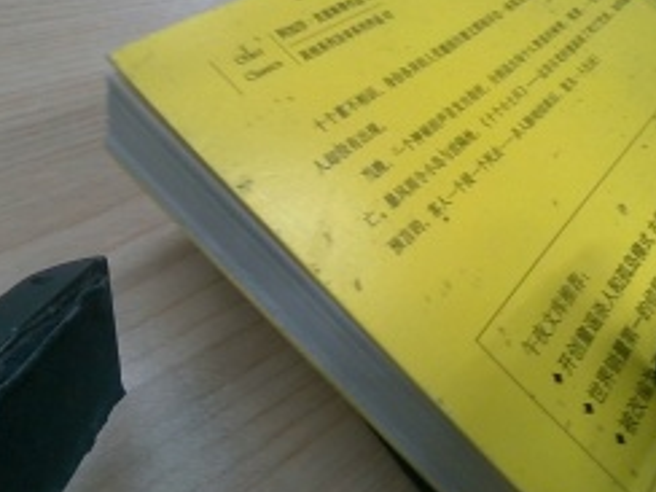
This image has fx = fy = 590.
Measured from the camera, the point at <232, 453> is 0.125 m away.
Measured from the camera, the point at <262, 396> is 0.133 m away.
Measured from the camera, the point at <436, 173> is 0.101 m away.
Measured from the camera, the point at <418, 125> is 0.105 m away.
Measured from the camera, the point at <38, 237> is 0.136 m away.
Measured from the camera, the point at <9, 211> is 0.137 m away.
